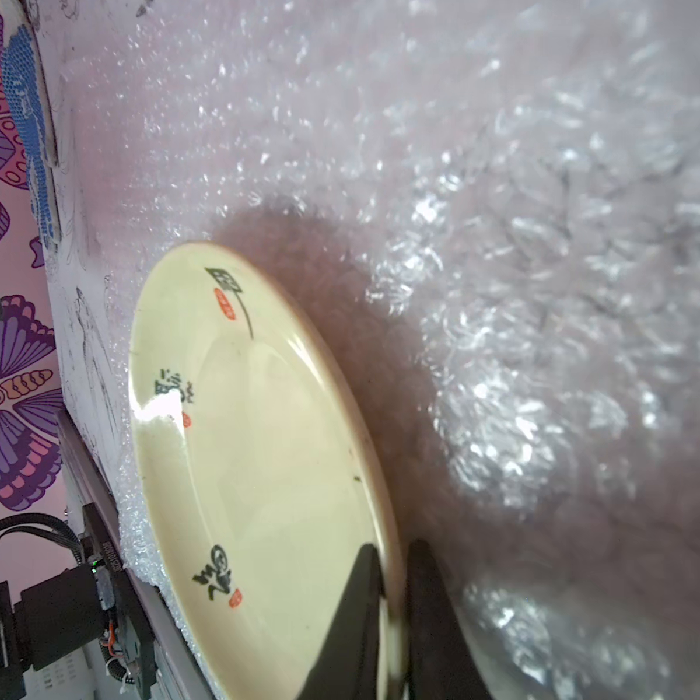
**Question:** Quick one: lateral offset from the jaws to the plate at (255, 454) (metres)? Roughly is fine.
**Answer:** About 0.05m left, I think.

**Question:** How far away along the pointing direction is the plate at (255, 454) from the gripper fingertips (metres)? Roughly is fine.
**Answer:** The plate at (255, 454): 0.05m.

